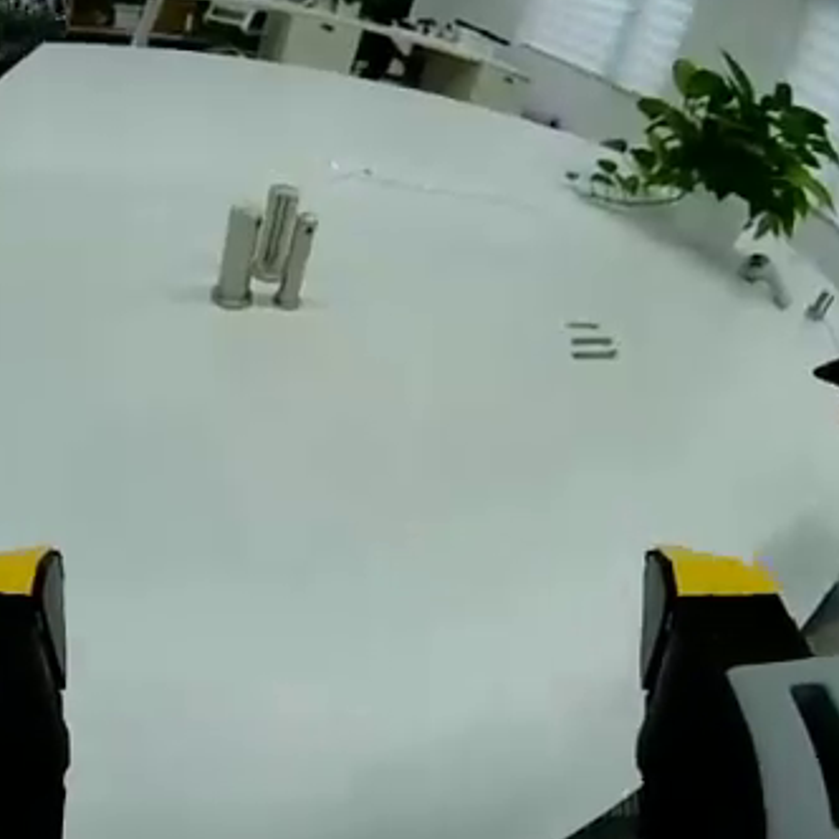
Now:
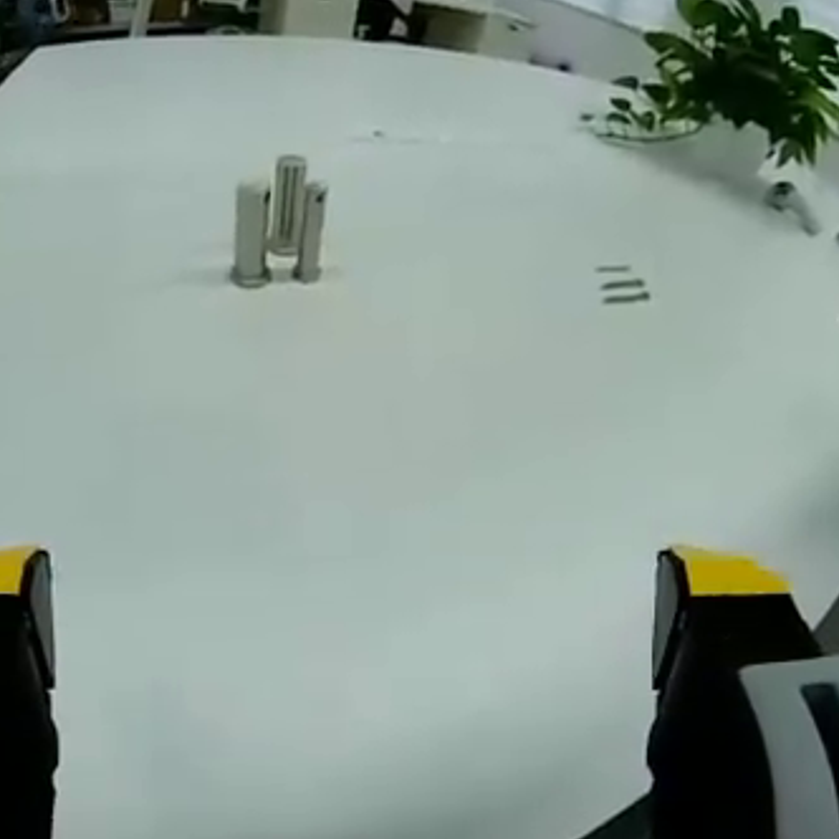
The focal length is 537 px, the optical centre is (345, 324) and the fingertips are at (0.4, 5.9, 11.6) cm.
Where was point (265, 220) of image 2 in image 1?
[253, 244]
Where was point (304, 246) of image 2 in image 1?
[288, 274]
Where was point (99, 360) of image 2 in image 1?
[82, 361]
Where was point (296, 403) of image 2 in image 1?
[270, 424]
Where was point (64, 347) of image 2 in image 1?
[48, 345]
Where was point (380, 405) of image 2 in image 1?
[349, 435]
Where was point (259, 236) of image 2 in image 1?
[245, 259]
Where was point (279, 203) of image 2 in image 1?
[268, 229]
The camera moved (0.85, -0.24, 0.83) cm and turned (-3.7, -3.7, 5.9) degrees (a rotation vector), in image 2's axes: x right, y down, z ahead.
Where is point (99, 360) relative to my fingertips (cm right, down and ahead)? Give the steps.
Same point in image 1: (82, 361)
Lens distortion: too large to triangulate
Estimated depth ≈ 26.0 cm
Right of the camera ≈ -12.9 cm
Down from the camera ≈ 1.9 cm
Offset = (right, down, depth) − fingertips = (-12.9, 1.9, 26.0) − (0.4, 5.9, 11.6) = (-13.3, -4.0, 14.4) cm
Between the fingers? no
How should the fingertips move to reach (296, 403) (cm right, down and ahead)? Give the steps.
Same point in image 1: (270, 424)
Lens distortion: small
Corrected for the turn = (270, 424) rotated by (3.7, 3.7, -5.9) degrees = (314, 393)
Shift in x = 314 − 296 = 18 px
Pixels from centre = 314 − 345 = -31 px
Depth = (focal length × move right − pixels from centre × move ahead) / shift = (537 × 0.85 − (-31) × 0.83) / 18 = (456.45 − (-25.73)) / 18 = 482.18 / 18 = 26.8 cm
Right of the camera = (x − centre x) × depth / focal length = (296 − 345) × 26.8 / 537 = -2.4 cm
Down from the camera = (y − centre y) × depth / focal length = (403 − 324) × 26.8 / 537 = 3.9 cm
Offset = (right, down, depth) − fingertips = (-2.4, 3.9, 26.8) − (0.4, 5.9, 11.6) = (-2.8, -2.0, 15.2) cm
Between the fingers? no
